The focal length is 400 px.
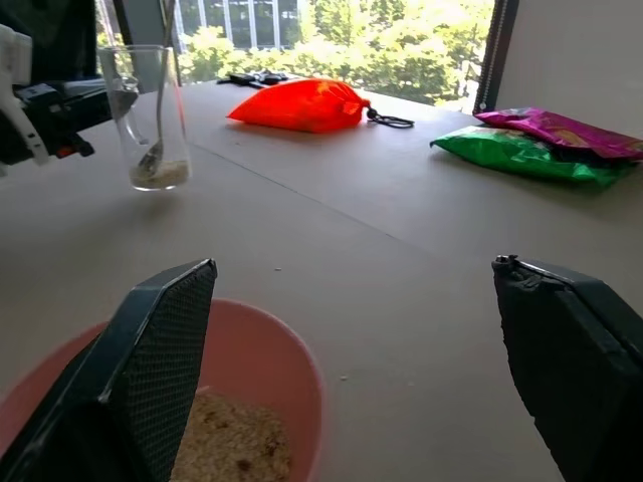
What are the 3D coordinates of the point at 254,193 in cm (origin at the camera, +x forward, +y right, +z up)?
(42.1, -7.0, 5.6)

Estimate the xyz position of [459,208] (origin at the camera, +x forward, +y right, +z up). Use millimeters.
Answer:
(393, 136, 37)

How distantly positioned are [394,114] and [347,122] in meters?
0.108

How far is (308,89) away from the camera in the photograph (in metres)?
0.573

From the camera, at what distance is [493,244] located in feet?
1.113

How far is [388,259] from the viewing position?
1.057 feet

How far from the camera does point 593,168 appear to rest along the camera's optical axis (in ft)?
1.345

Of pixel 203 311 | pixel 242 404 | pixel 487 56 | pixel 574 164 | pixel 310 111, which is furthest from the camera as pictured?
pixel 487 56

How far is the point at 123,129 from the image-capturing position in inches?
14.34

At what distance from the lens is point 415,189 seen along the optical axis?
16.77 inches

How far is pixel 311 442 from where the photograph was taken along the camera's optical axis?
15.5 cm

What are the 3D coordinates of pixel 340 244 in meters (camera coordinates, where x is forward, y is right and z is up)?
(0.341, 0.016, 0.001)

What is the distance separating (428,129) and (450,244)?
313 millimetres

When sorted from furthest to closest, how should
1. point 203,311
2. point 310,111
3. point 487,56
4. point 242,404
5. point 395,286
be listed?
point 487,56 → point 310,111 → point 395,286 → point 242,404 → point 203,311

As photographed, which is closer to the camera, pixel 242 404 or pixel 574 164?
pixel 242 404

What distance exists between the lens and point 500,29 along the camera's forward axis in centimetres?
71.3

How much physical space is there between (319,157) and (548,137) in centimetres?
26.5

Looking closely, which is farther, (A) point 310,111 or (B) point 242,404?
(A) point 310,111

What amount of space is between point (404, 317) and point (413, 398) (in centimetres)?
6.2

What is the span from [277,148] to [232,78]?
42.6 centimetres

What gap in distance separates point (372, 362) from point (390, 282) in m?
0.077

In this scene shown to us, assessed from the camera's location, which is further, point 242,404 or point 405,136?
point 405,136

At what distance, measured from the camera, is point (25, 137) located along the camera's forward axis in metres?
0.317
